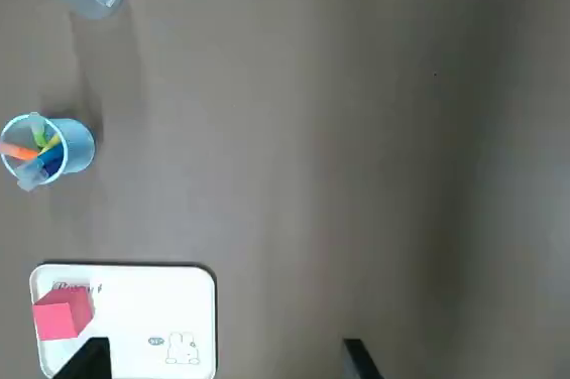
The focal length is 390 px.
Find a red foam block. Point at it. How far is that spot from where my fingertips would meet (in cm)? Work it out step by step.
Where the fingertips would meet: pixel (228, 345), depth ≈ 15.6 cm
Red foam block: pixel (62, 313), depth ≈ 59.2 cm
Ahead = object depth - fingertip depth = 59.2 - 15.6 = 43.6 cm
Right of the fingertips ≈ -27.6 cm
Down from the fingertips ≈ 9.5 cm
Straight-line distance = sqrt(ahead^2 + right^2 + down^2) = sqrt(43.6^2 + (-27.6)^2 + 9.5^2) = 52.5 cm
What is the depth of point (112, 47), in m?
0.56
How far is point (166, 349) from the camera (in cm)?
67.6
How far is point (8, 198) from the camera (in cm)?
61.5
